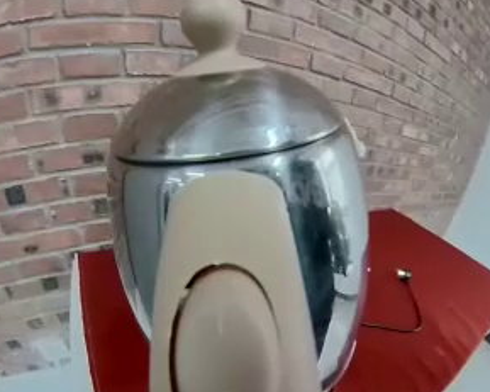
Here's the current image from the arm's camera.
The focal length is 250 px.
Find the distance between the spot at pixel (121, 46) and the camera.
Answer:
Approximately 456mm
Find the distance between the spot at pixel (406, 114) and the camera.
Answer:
Approximately 895mm
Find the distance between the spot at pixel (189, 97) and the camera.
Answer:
Approximately 101mm
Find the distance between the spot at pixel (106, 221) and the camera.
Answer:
Approximately 559mm
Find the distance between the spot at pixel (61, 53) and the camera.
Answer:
Approximately 409mm
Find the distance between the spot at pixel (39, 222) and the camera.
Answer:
Approximately 484mm
